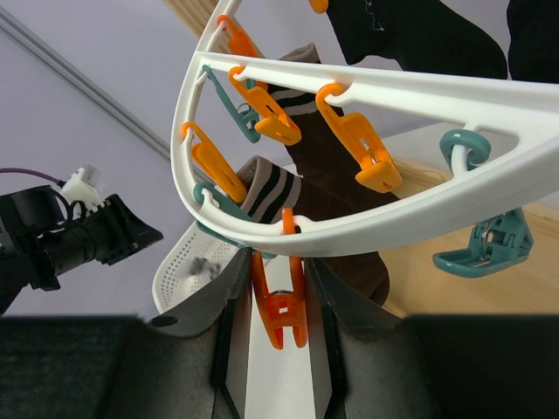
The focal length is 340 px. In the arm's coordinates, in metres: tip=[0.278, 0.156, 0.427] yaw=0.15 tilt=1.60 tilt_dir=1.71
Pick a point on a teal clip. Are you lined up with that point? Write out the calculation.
Teal clip: pixel (228, 205)
Spot straight below the gripper: (278, 257)
Error right in the image ≈ -0.028 m
Error up in the image ≈ 0.041 m
Image right, in the arm's axes = (cos(yaw), sin(yaw)) = (cos(0.15), sin(0.15)) = (0.989, 0.149)
Image up, in the arm's axes = (-sin(yaw), cos(yaw)) = (-0.149, 0.989)
Move = error right × image right + error up × image up = -0.028 × (0.989, 0.149) + 0.041 × (-0.149, 0.989) = (-0.034, 0.036) m
Goal = tip + move = (0.278, 0.156) + (-0.034, 0.036) = (0.244, 0.192) m
Length of the move = √((-0.034)² + 0.036²) = 0.050 m
Lined up (within 0.02 m)? 0.050 ≥ 0.02, so no
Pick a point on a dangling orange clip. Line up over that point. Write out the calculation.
Dangling orange clip: pixel (271, 305)
Spot straight below the gripper: (278, 257)
Error right in the image ≈ -0.006 m
Error up in the image ≈ -0.019 m
Image right, in the arm's axes = (cos(yaw), sin(yaw)) = (cos(0.15), sin(0.15)) = (0.989, 0.149)
Image up, in the arm's axes = (-sin(yaw), cos(yaw)) = (-0.149, 0.989)
Move = error right × image right + error up × image up = -0.006 × (0.989, 0.149) + (-0.019) × (-0.149, 0.989) = (-0.003, -0.020) m
Goal = tip + move = (0.278, 0.156) + (-0.003, -0.020) = (0.275, 0.136) m
Length of the move = √((-0.003)² + (-0.020)²) = 0.02022 m
Lined up before moving (within 0.02 m)? 0.02022 ≥ 0.02, so no
